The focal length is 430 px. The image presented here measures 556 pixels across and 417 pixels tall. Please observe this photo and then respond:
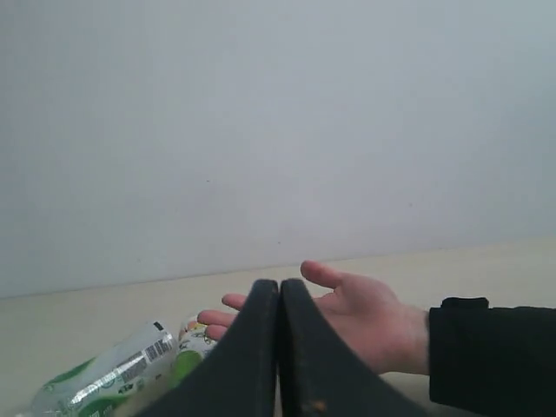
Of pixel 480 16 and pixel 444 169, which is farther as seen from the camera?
pixel 444 169

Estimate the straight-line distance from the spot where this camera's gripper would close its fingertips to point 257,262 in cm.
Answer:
59.4

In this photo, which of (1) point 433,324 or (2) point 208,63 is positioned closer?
(1) point 433,324

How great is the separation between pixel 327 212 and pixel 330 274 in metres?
0.301

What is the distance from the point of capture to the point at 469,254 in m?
0.633

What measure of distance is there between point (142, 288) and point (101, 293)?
73 mm

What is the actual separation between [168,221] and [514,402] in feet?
1.777

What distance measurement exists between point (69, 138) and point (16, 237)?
0.211 m

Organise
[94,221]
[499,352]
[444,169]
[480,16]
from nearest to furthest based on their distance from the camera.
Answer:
[499,352] < [480,16] < [444,169] < [94,221]

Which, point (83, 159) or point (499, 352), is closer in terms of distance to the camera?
point (499, 352)

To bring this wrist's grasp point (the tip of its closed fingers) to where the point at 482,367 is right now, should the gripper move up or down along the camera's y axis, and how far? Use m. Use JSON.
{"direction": "down", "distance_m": 0.082}

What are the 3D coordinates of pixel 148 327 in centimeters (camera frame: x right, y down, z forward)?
(-14.7, 15.6, 49.2)

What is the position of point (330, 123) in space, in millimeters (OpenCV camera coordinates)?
(78, -98, 619)

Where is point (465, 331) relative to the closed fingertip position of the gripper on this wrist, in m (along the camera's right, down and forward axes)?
(0.128, 0.063, 0.172)

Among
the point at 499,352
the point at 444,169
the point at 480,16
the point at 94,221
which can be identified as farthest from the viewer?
the point at 94,221

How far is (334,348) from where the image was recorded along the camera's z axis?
0.082 metres

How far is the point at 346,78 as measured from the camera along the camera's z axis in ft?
1.951

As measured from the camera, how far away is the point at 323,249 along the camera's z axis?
0.687m

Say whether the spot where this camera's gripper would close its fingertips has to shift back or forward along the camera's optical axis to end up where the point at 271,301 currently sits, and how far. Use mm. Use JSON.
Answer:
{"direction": "back", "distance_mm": 19}

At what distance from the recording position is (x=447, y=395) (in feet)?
0.964

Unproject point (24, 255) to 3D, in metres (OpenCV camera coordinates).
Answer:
(-0.430, 0.110, 0.739)

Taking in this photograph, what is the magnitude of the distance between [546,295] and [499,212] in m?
0.155

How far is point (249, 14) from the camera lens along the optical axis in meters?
0.574

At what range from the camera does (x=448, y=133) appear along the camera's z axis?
0.609 meters

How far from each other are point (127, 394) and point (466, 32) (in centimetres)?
59.2

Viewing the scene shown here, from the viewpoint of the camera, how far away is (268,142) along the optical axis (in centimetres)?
63.6

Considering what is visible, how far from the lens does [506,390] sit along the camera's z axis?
27.2cm
